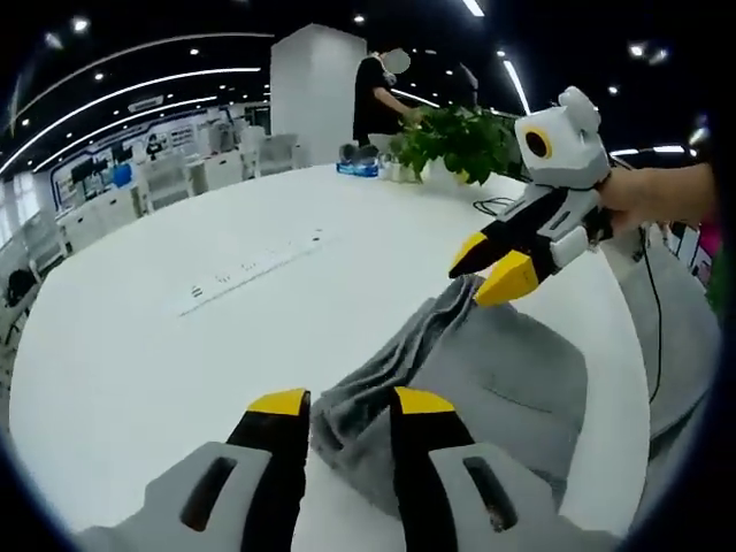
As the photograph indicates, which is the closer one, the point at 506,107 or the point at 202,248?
the point at 202,248

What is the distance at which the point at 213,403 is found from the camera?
15.0 cm

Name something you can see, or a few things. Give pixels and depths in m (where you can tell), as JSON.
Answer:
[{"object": "grey towel", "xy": [505, 374]}, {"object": "white table", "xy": [150, 345]}, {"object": "grey chair", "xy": [677, 345]}, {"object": "potted plant", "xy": [455, 138], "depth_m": 0.557}, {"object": "person", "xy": [374, 98], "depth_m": 1.225}]

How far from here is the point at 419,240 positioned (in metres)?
0.397

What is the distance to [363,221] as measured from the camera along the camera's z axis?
1.498ft

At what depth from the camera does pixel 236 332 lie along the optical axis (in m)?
0.216

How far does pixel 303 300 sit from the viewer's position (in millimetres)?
261

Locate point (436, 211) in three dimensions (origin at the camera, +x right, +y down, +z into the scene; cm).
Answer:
(18.1, -16.3, 54.0)

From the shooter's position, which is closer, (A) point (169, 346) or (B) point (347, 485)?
(B) point (347, 485)

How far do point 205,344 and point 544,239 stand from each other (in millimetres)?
301

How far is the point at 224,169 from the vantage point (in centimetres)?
202.1

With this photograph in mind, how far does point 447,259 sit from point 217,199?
25.21 inches

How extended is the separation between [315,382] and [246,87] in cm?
632.7

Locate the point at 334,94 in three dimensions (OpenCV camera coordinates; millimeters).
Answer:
(-301, -2160, 2231)

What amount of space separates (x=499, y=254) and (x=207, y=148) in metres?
3.609

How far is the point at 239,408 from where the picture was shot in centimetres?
15.1

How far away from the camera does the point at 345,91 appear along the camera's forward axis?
214.3 cm

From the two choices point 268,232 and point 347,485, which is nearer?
point 347,485
